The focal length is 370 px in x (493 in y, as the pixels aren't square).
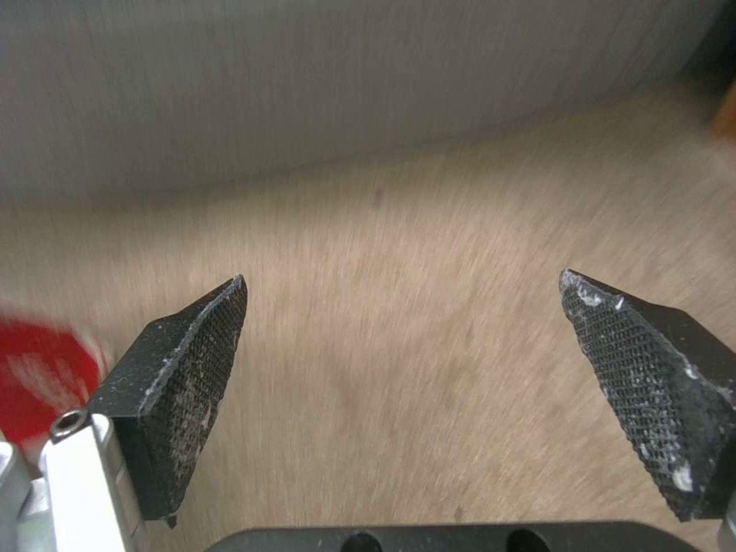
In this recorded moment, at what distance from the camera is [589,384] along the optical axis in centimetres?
34.2

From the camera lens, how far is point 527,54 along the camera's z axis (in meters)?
0.457

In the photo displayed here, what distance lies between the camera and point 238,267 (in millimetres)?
423

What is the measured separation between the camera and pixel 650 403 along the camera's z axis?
0.087m

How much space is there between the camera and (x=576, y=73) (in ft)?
1.631

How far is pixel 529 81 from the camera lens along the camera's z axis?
483 mm

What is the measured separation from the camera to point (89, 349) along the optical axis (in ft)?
1.151

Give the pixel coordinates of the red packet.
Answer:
(42,378)

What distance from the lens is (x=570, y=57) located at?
477 millimetres
